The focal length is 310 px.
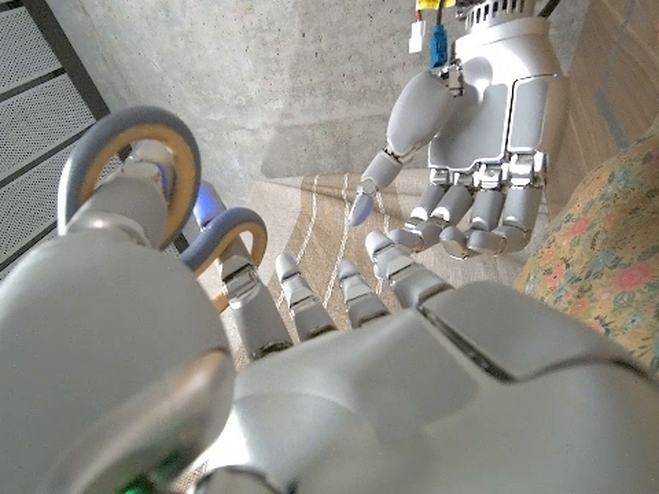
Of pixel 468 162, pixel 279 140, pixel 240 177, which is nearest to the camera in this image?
pixel 468 162

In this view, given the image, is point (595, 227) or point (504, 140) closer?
point (504, 140)

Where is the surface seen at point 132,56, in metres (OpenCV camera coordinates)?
(-0.698, -0.618, 0.996)

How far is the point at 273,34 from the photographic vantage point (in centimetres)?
85.9

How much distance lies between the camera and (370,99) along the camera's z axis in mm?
909

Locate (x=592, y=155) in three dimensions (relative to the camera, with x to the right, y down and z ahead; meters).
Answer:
(0.418, -0.135, 0.574)

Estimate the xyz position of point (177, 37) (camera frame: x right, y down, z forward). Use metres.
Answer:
(-0.488, -0.615, 0.924)

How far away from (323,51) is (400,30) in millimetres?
199

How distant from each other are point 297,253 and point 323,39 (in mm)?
533

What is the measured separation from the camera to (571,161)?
0.673 m

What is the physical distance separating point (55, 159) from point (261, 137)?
766mm

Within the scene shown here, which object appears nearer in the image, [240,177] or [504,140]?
[504,140]

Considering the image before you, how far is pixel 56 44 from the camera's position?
963 mm

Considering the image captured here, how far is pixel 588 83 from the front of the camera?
2.094 feet

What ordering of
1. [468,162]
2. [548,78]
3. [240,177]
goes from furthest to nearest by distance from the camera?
[240,177] → [468,162] → [548,78]

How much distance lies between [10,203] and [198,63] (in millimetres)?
765

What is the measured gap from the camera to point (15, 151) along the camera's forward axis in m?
0.877

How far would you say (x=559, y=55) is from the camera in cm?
75.7

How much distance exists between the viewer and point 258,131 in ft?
3.501

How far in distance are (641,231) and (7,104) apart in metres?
1.469

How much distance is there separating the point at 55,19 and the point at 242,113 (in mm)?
735

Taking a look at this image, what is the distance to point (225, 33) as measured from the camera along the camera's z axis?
885 millimetres

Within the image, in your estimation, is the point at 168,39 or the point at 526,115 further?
the point at 168,39
